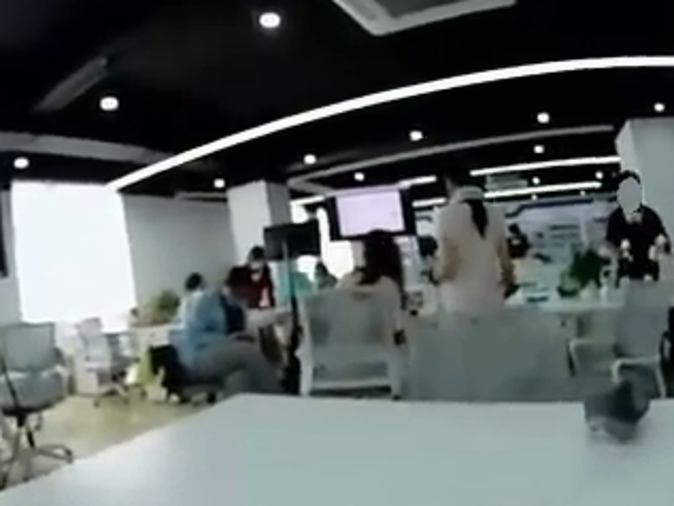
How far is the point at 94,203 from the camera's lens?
5.162 metres

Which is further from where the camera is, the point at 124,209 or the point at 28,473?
the point at 124,209

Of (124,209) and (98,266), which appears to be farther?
(124,209)

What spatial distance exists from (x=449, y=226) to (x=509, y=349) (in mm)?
1025

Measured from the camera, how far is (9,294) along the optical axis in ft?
12.754

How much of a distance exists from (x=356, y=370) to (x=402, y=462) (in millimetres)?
1471

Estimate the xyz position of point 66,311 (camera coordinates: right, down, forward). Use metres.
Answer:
(-3.083, 0.617, 4.477)

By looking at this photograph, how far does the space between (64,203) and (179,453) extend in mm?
5074

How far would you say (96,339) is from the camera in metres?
4.047

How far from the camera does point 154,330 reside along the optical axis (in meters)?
3.874

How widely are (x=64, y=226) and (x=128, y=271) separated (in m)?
1.076

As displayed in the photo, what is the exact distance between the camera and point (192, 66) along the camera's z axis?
131.92 inches

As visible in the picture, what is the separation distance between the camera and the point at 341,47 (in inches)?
134.35

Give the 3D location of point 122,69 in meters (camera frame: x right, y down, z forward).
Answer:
(-1.611, -1.548, 3.112)

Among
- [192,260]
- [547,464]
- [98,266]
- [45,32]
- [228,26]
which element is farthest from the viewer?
[192,260]

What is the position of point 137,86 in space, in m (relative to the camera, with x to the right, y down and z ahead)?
(-1.631, -1.512, 3.448)

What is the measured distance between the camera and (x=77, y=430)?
3.056 metres

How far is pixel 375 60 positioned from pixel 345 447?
3529 millimetres

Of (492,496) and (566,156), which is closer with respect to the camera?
(492,496)

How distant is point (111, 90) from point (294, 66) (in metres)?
1.590

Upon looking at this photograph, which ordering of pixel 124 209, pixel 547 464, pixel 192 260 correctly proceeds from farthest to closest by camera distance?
pixel 192 260 → pixel 124 209 → pixel 547 464

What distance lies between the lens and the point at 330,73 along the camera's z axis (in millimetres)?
3839

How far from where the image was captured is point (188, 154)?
16.546 feet
